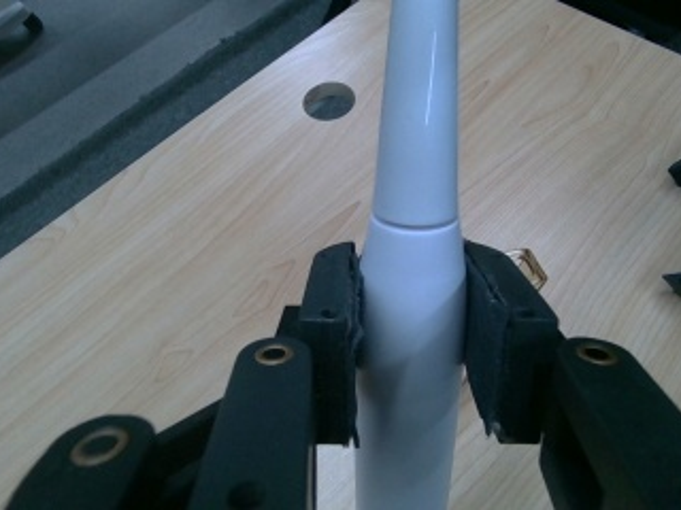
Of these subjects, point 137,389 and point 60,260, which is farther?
point 60,260

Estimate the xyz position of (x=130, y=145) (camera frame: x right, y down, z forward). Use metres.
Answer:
(-0.578, -0.303, 1.299)

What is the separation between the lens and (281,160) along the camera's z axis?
0.409 meters

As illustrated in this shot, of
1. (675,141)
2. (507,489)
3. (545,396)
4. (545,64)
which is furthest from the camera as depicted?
(545,64)

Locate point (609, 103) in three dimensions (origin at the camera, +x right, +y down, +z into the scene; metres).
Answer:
(0.235, -0.133, 0.391)

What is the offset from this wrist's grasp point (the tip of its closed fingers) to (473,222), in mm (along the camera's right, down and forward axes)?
(89, -33, 243)

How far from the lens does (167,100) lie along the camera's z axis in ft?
4.460

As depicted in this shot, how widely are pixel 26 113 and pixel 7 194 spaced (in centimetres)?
29.4

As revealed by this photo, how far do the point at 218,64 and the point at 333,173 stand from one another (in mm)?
1182

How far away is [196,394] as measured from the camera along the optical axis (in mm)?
323

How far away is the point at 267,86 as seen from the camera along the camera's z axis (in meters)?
0.455

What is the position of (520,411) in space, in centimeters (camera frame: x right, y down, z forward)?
(3.1, 2.7, 7.8)

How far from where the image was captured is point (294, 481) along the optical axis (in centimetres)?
4.9

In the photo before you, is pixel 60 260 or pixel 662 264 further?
pixel 60 260

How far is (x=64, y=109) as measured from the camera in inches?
54.32

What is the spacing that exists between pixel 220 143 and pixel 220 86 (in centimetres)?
104.4

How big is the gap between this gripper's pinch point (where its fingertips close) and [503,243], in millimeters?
256

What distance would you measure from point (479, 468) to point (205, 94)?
131.9 cm

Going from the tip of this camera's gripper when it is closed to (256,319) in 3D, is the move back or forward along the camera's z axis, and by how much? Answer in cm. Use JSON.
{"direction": "forward", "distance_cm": 23.0}

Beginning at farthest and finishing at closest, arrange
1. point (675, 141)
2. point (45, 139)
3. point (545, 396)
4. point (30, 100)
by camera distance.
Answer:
point (30, 100) → point (45, 139) → point (675, 141) → point (545, 396)

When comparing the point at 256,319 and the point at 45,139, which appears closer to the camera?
the point at 256,319

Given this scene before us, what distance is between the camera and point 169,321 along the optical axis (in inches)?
13.83

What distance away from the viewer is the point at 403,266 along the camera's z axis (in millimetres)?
88

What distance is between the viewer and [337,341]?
7.6cm

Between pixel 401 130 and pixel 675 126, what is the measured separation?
0.404 m

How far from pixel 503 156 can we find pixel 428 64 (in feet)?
1.076

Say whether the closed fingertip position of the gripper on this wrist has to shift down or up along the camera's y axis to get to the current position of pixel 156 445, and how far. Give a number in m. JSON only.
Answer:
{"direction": "down", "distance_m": 0.018}
